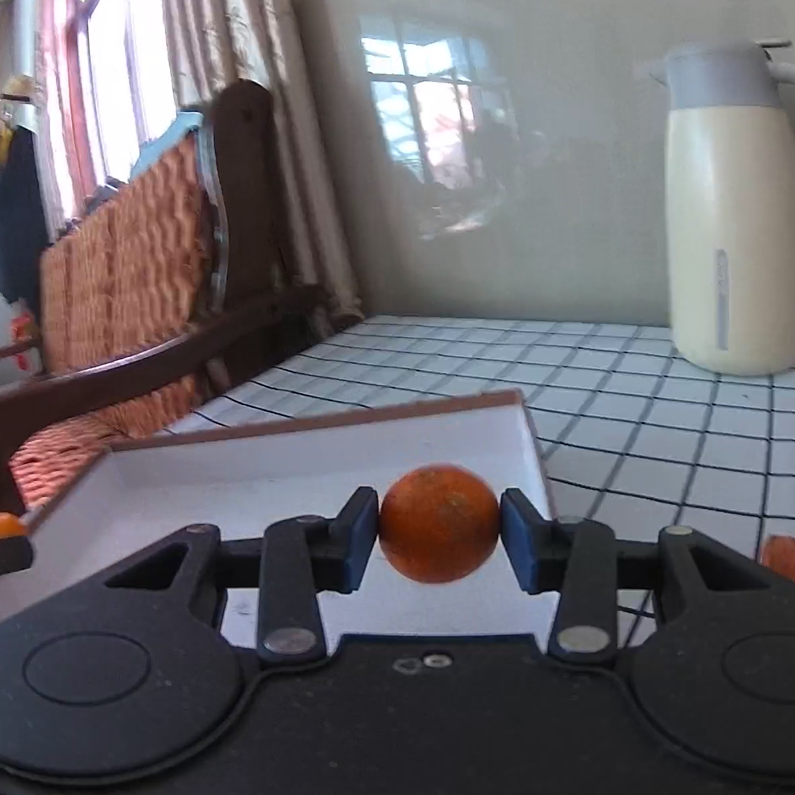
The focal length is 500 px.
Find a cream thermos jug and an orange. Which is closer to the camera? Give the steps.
Cream thermos jug: pixel (737, 211), depth ≈ 30.9 cm
Orange: pixel (437, 516), depth ≈ 12.1 cm
Depths: 12.1 < 30.9
Closer to the camera: orange
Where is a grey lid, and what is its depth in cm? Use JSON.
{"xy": [704, 76], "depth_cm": 28.5}
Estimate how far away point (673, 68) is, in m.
0.306
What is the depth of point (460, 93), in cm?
54.5
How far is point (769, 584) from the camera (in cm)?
6.2
